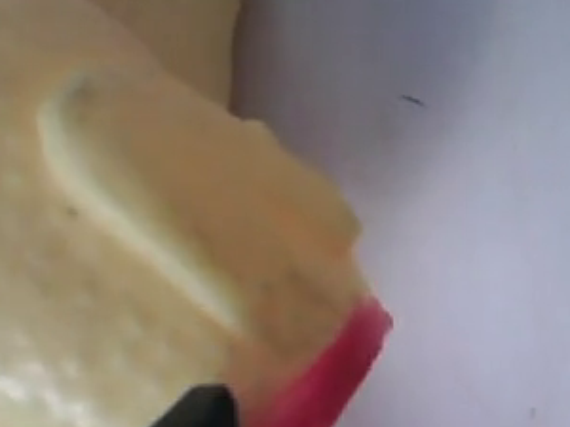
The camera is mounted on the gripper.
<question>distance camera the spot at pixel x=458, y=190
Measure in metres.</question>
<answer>0.220</answer>
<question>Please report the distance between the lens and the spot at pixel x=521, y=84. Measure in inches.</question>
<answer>8.5</answer>
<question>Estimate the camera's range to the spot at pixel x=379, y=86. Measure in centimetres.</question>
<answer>23.1</answer>
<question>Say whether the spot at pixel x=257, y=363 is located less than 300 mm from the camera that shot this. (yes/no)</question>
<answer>Yes</answer>
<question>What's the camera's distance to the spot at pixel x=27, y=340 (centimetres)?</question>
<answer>13.2</answer>
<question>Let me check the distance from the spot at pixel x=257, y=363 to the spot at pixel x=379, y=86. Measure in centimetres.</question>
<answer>11.3</answer>
